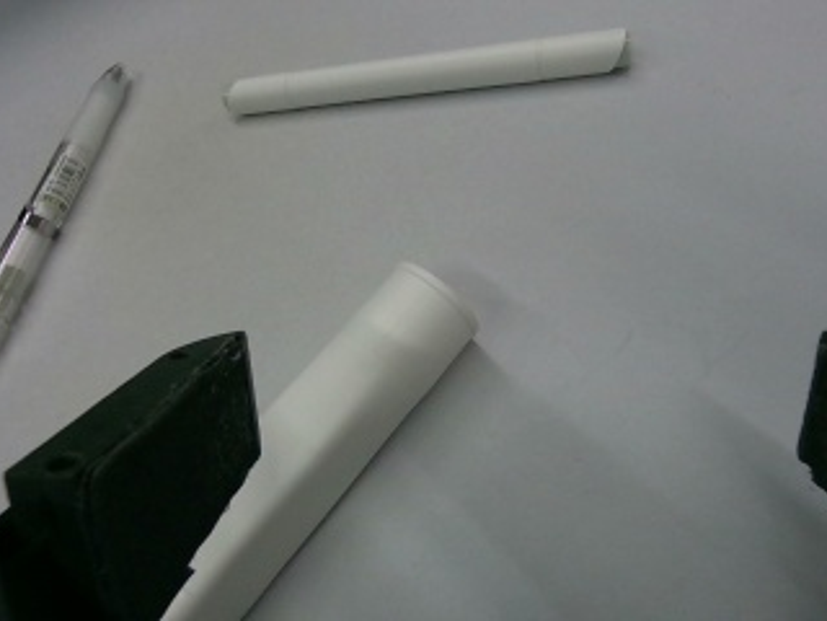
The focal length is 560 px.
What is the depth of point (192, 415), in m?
0.070
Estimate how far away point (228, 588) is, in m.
0.107
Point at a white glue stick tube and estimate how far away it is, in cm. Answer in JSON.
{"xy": [577, 55], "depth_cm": 17.4}
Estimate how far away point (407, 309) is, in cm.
12.1
